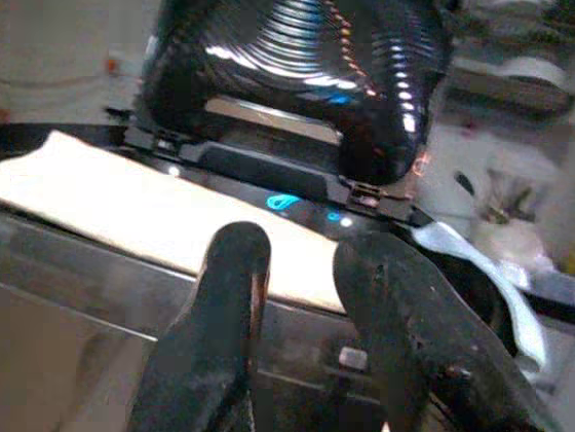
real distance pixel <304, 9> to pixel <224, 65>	15 centimeters
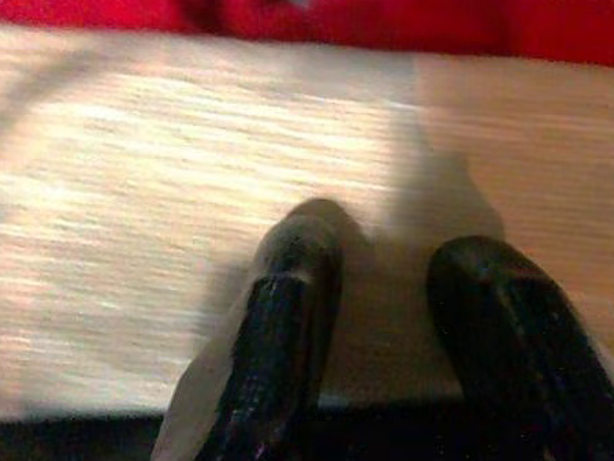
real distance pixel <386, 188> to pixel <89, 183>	6 centimeters
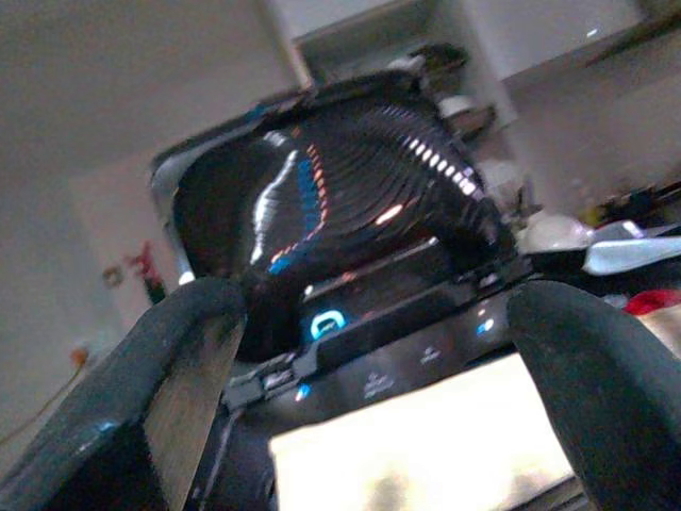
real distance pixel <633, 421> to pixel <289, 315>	57 centimeters
